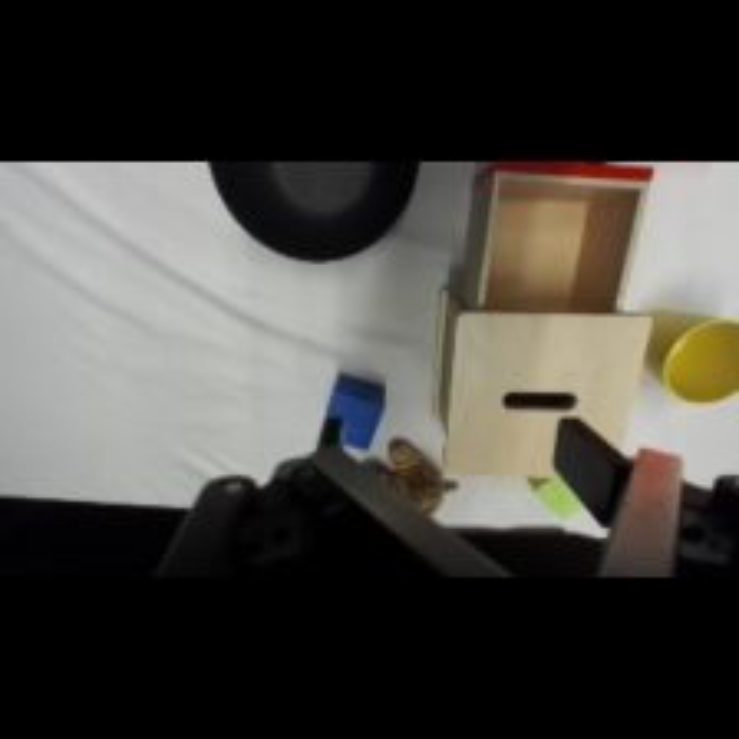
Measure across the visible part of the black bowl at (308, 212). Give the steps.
True size ≈ 14.7 cm
Edges: (232, 211), (400, 211)
Size in the image = 400 − 232 = 168 px
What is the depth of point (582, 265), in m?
0.382
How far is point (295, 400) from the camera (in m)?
0.475
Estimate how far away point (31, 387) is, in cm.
48.6
